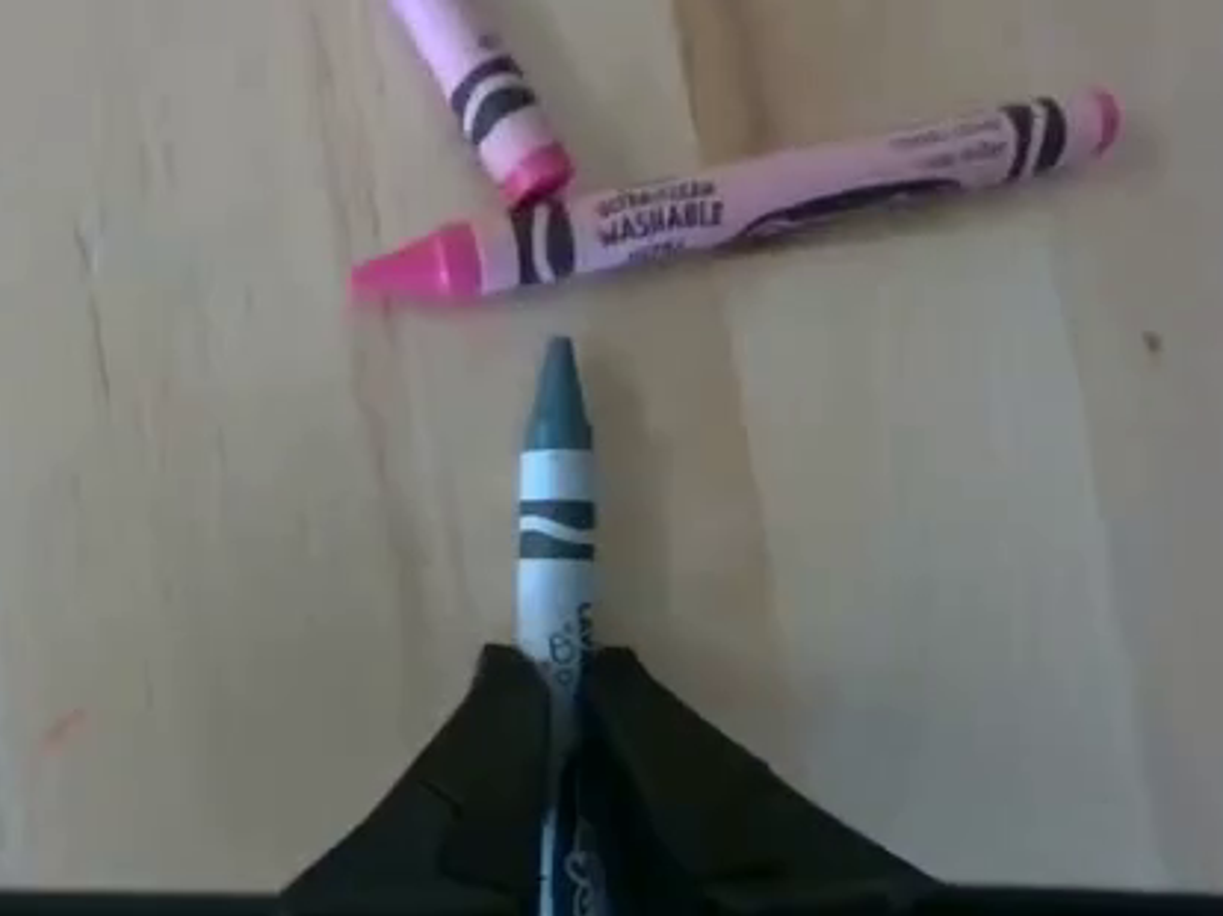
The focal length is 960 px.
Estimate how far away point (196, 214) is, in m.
0.090
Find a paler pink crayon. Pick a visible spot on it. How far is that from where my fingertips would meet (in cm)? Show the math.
Where the fingertips would meet: at (558, 707), depth ≈ 11.0 cm
Paler pink crayon: at (742, 205), depth ≈ 9.2 cm
Forward = object depth - fingertip depth = 9.2 - 11.0 = -1.8 cm
Right of the fingertips ≈ 1.6 cm
Down from the fingertips ≈ -5.1 cm
Distance = sqrt(forward^2 + right^2 + down^2) = sqrt((-1.8)^2 + 1.6^2 + (-5.1)^2) = 5.6 cm
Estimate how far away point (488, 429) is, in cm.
9.3
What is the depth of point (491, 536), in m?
0.094
